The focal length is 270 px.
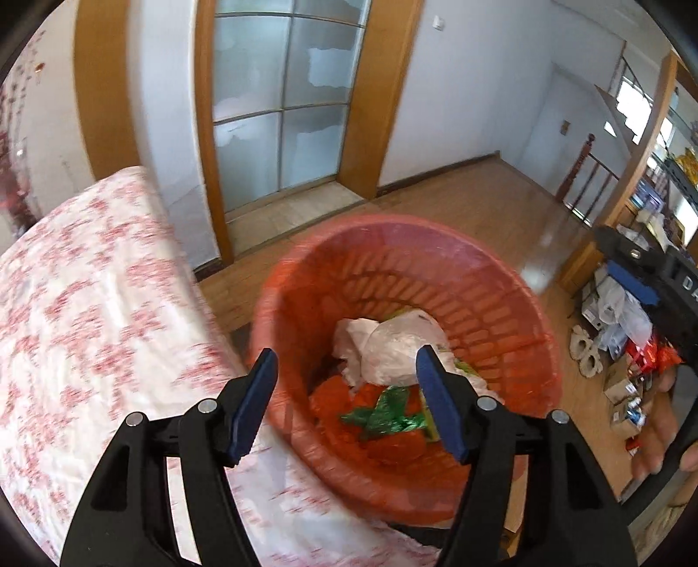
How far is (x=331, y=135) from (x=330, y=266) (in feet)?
4.762

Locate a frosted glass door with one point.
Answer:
(279, 100)

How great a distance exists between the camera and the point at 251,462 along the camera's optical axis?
115 mm

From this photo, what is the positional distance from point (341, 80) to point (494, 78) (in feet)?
5.111

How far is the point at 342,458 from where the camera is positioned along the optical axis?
0.137 metres

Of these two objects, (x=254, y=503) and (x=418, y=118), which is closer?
(x=254, y=503)

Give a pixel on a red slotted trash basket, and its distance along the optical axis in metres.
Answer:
[480, 270], 0.284 metres

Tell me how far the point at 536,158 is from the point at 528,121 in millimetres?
651

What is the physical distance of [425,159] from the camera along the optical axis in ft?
5.947

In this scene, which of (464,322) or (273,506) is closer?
(273,506)

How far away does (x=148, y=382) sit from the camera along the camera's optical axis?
128mm

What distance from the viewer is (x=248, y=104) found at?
95.0cm

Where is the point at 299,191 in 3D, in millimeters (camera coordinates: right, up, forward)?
(-303, 570, 1577)

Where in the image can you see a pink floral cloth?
(87, 305)

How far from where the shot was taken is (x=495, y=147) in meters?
2.691

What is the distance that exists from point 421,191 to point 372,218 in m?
1.780

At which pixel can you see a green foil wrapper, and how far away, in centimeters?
(388, 412), 27.1 centimeters

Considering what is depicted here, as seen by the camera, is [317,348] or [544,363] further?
[317,348]

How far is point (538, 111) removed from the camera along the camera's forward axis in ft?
10.103

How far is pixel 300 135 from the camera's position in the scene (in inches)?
50.85

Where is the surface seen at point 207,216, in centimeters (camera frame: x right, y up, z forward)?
(-53.7, 25.5, 90.3)
